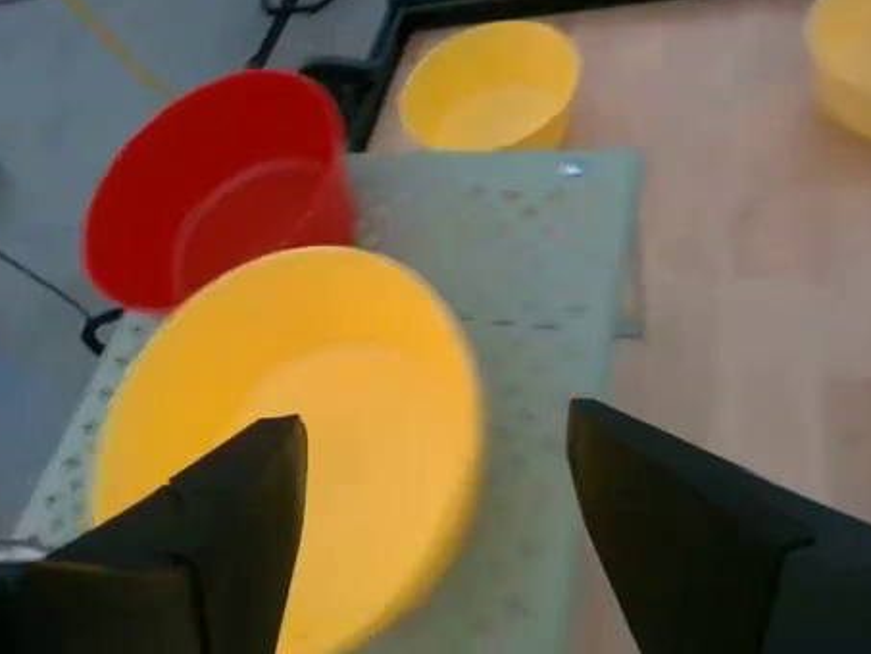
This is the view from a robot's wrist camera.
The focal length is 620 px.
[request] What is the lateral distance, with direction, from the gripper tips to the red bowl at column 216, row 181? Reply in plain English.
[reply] Probably 3.4 inches to the left.
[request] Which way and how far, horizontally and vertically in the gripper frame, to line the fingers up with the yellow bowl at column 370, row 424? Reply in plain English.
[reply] Move 0.5 inches to the left and 1.7 inches down.
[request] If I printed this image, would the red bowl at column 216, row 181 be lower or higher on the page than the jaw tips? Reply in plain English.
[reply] The red bowl at column 216, row 181 is higher in the image.
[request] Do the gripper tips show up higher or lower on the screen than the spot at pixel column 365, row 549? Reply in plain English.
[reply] The gripper tips are higher in the picture.
